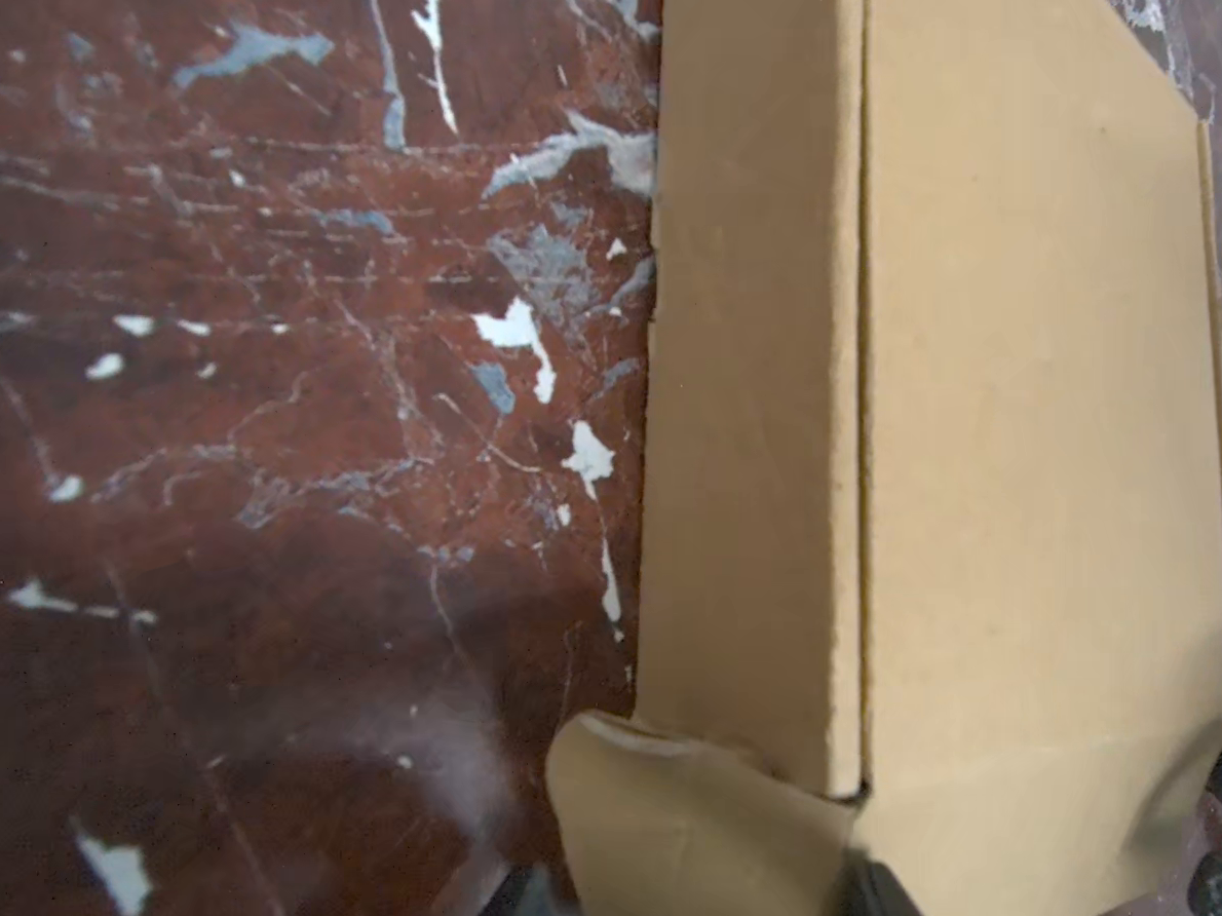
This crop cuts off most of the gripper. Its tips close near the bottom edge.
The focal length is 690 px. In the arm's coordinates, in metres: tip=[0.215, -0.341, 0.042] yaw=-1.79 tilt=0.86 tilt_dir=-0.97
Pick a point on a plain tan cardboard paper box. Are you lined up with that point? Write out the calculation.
Plain tan cardboard paper box: pixel (934, 656)
Where the gripper would land if lowered straight down: (696, 910)
Gap right in the image ~ 0.030 m
Gap up in the image ~ 0.031 m
Image right, in the arm's axes = (cos(yaw), sin(yaw)) = (cos(-1.79), sin(-1.79)) = (-0.217, -0.976)
Image up, in the arm's axes = (-sin(yaw), cos(yaw)) = (0.976, -0.217)
Move = gap right * image right + gap up * image up = 0.030 * (-0.217, -0.976) + 0.031 * (0.976, -0.217) = (0.024, -0.036) m
Goal = tip + move = (0.215, -0.341) + (0.024, -0.036) = (0.239, -0.377) m
Distance to move = sqrt(0.024**2 + (-0.036)**2) = 0.043 m
Lined up (within 0.02 m)? 0.043 >= 0.02, so no
